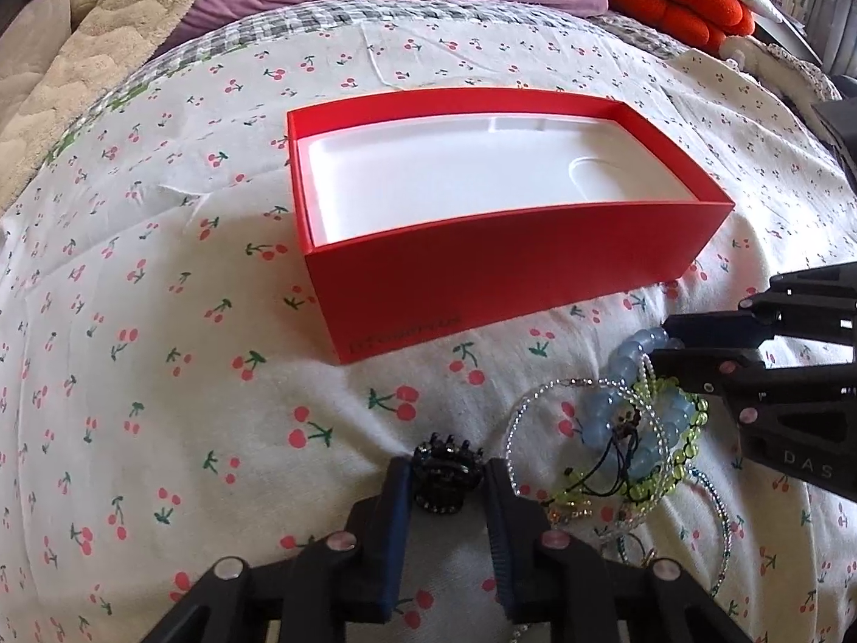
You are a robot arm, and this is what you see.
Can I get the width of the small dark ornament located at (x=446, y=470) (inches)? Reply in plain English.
Side to side, the width of the small dark ornament located at (x=446, y=470) is about 0.8 inches.

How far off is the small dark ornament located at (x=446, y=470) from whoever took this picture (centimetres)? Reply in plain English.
In this image, the depth of the small dark ornament located at (x=446, y=470) is roughly 11.1 centimetres.

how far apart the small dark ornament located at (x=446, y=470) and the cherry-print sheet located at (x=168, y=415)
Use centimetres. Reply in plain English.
The actual distance between the small dark ornament located at (x=446, y=470) and the cherry-print sheet located at (x=168, y=415) is close to 10.3 centimetres.

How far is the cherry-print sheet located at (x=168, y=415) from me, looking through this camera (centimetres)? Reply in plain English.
The cherry-print sheet located at (x=168, y=415) appears at a camera distance of 11.0 centimetres.

